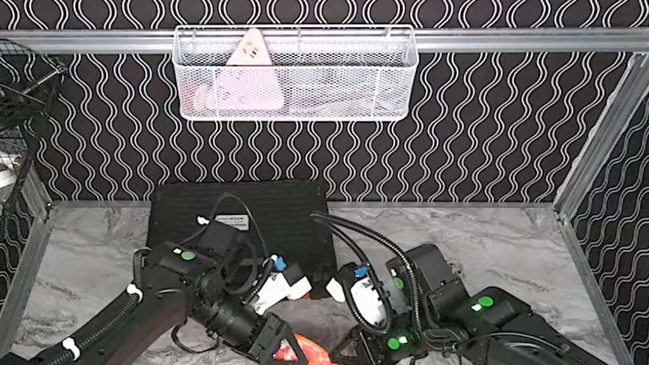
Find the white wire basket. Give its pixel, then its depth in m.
(246, 72), 0.941 m
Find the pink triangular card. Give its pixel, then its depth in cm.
(261, 89), 88.9 cm
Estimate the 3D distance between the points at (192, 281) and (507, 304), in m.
0.34
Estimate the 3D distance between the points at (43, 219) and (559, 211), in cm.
117.2
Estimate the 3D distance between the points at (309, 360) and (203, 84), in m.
0.47
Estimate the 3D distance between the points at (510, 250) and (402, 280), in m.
0.60
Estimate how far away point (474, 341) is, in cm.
57.7
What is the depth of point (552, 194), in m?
1.25
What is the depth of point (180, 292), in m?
0.59
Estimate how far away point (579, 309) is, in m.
1.06
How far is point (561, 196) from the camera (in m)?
1.24
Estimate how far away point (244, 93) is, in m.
0.90
